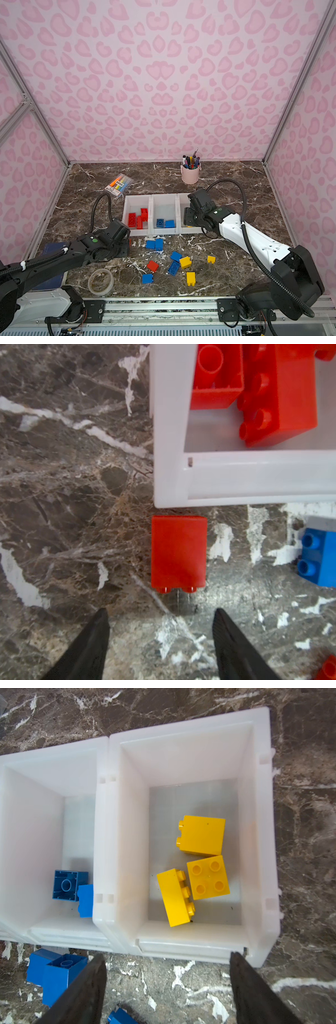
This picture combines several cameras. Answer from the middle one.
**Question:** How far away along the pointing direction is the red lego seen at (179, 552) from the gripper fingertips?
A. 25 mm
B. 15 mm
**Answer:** A

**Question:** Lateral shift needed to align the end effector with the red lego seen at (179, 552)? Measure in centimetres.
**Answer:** 1.2 cm right.

